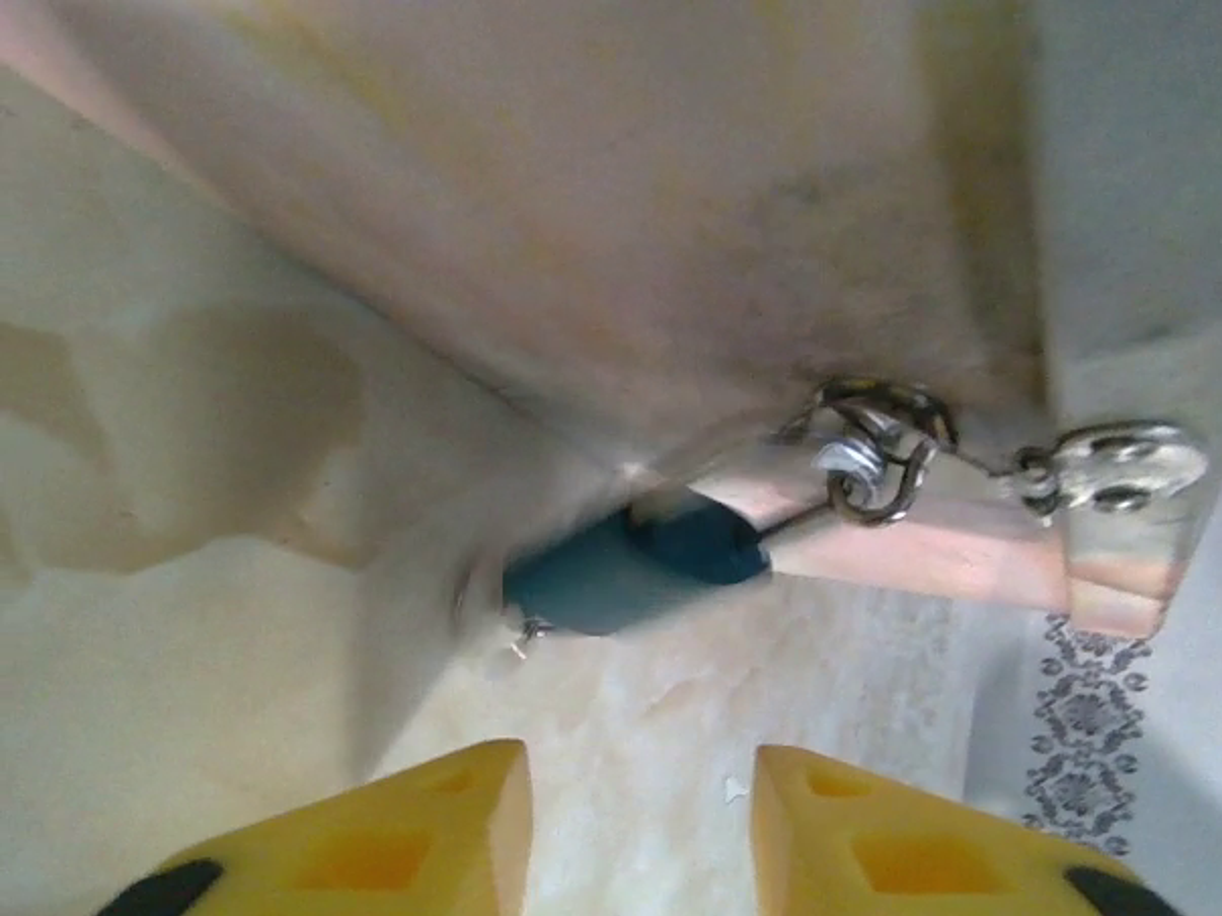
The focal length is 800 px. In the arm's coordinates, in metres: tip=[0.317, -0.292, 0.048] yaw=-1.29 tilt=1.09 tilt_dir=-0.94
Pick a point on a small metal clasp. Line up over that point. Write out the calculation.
Small metal clasp: pixel (1105, 471)
Spot straight below the gripper: (440, 726)
Offset right in the image ≈ 0.004 m
Offset up in the image ≈ 0.038 m
Image right, in the arm's axes = (cos(yaw), sin(yaw)) = (cos(-1.29), sin(-1.29)) = (0.277, -0.961)
Image up, in the arm's axes = (-sin(yaw), cos(yaw)) = (0.961, 0.277)
Move = offset right × image right + offset up × image up = 0.004 × (0.277, -0.961) + 0.038 × (0.961, 0.277) = (0.038, 0.007) m
Target = tip + move = (0.317, -0.292) + (0.038, 0.007) = (0.355, -0.285) m
Distance to move = √(0.038² + 0.007²) = 0.039 m
Already lined up (within 0.02 m)? 0.039 ≥ 0.02, so no
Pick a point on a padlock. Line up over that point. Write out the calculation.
Padlock: pixel (639, 568)
Spot straight below the gripper: (440, 726)
Offset right in the image ≈ -0.001 m
Offset up in the image ≈ 0.025 m
Image right, in the arm's axes = (cos(yaw), sin(yaw)) = (cos(-1.29), sin(-1.29)) = (0.277, -0.961)
Image up, in the arm's axes = (-sin(yaw), cos(yaw)) = (0.961, 0.277)
Move = offset right × image right + offset up × image up = -0.001 × (0.277, -0.961) + 0.025 × (0.961, 0.277) = (0.024, 0.008) m
Target = tip + move = (0.317, -0.292) + (0.024, 0.008) = (0.341, -0.284) m
Distance to move = √(0.024² + 0.008²) = 0.025 m
Already lined up (within 0.02 m)? 0.025 ≥ 0.02, so no
